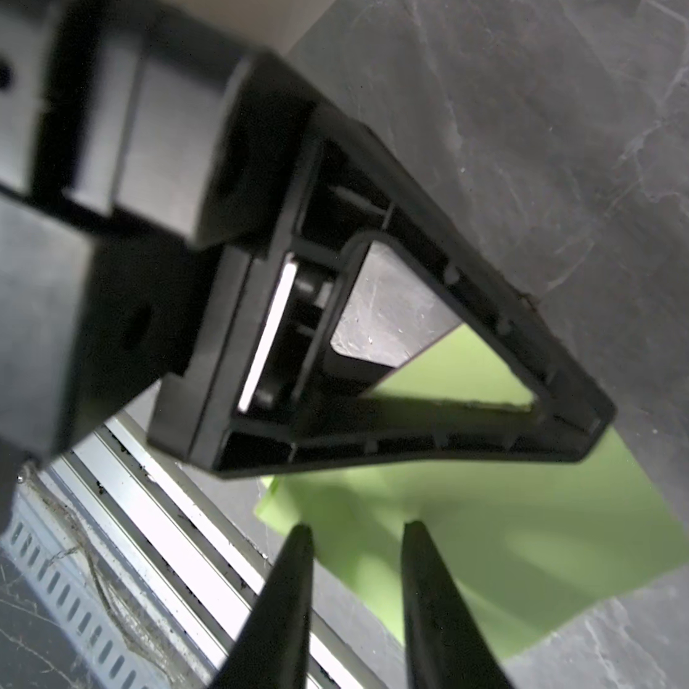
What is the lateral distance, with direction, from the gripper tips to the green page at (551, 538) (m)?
right by 0.048 m
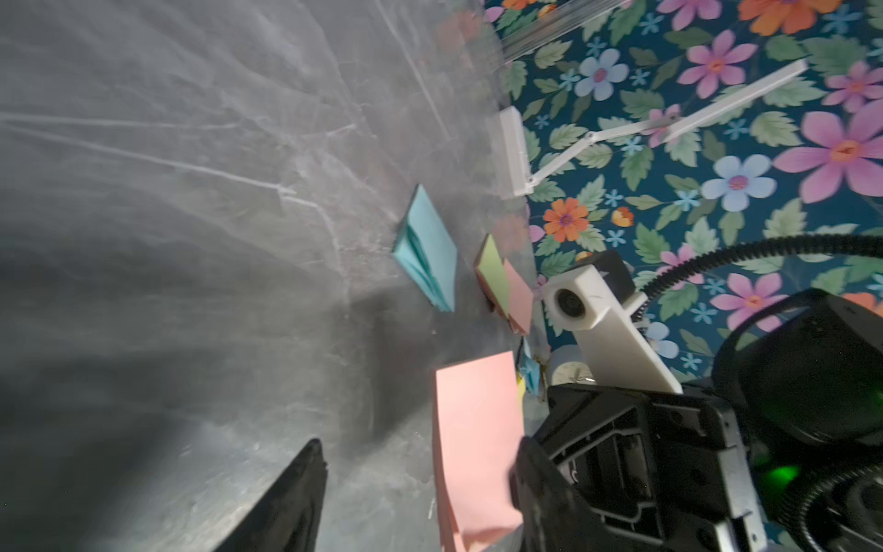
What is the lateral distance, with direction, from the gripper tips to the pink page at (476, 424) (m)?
right by 0.022 m
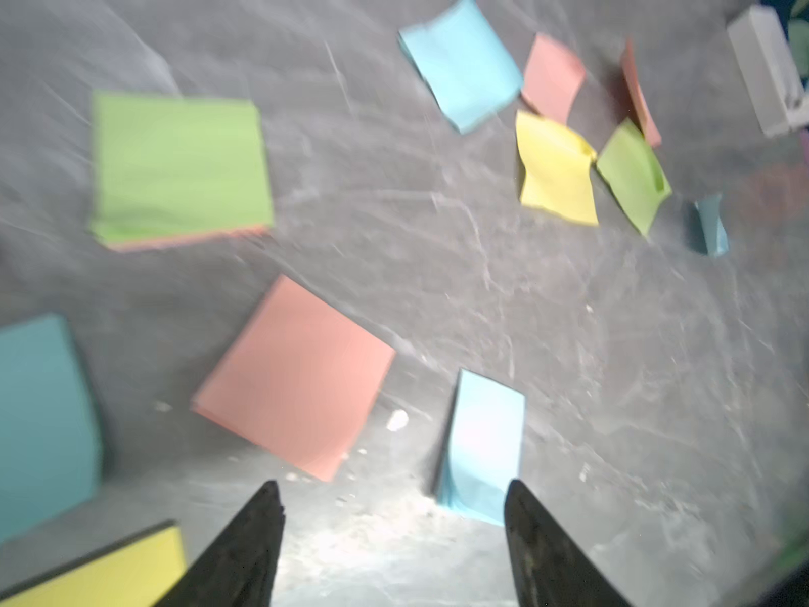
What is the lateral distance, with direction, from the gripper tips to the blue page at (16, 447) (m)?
left by 0.157 m
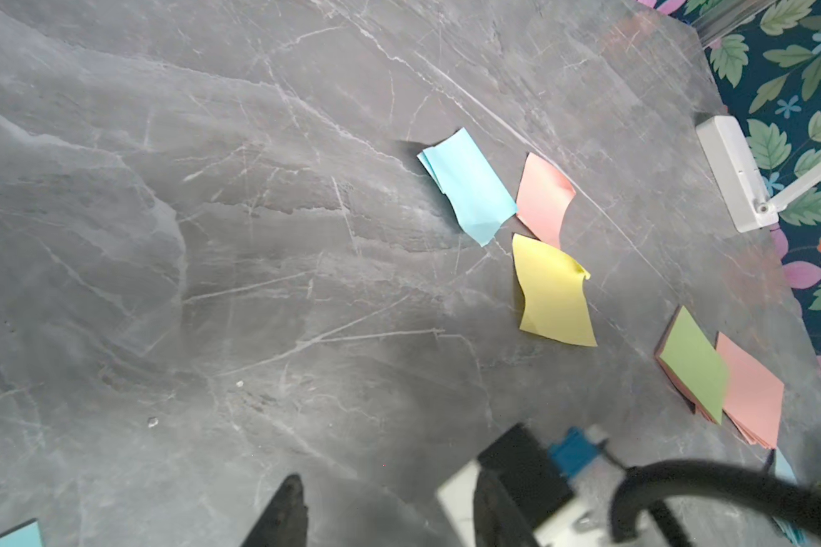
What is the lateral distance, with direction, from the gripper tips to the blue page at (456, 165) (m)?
right by 0.045 m
